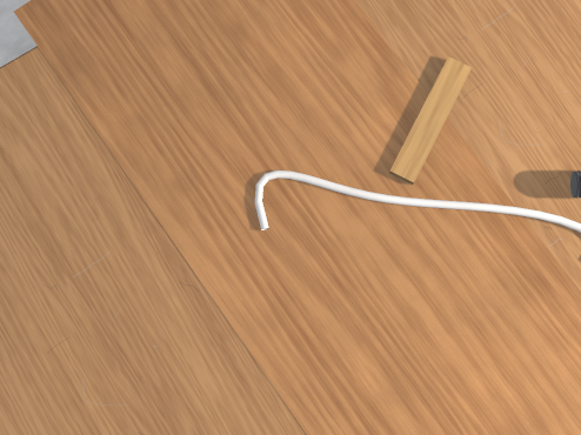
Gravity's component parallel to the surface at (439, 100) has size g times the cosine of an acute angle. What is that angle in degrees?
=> around 90 degrees
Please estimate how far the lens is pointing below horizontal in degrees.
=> around 80 degrees
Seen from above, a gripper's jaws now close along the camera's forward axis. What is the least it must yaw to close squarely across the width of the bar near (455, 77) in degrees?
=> around 63 degrees
